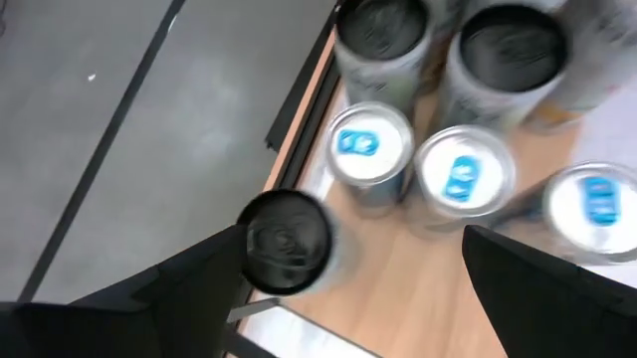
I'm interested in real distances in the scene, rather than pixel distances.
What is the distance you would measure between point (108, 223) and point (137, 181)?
0.210 meters

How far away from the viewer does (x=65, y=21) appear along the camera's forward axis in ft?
5.758

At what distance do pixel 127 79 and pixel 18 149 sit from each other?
0.640 m

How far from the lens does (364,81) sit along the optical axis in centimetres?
19.3

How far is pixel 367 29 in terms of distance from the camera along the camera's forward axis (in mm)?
185

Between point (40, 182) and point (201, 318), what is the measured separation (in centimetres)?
190.4

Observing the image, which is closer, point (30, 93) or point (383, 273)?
point (383, 273)

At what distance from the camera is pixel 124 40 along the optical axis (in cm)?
163.4

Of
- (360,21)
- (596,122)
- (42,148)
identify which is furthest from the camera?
(42,148)

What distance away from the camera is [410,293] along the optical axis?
0.286 m

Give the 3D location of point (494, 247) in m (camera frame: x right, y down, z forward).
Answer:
(0.048, 0.018, 0.088)

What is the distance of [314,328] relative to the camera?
1.103ft

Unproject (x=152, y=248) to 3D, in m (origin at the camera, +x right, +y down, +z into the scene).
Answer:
(-0.678, 0.266, 1.286)

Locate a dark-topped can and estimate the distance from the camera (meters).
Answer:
(287, 242), 0.163 meters

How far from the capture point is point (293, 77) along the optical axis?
1.397 m

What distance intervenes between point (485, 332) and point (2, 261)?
192.9 cm

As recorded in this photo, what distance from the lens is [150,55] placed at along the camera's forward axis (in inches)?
61.66

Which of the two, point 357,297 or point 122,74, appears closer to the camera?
point 357,297
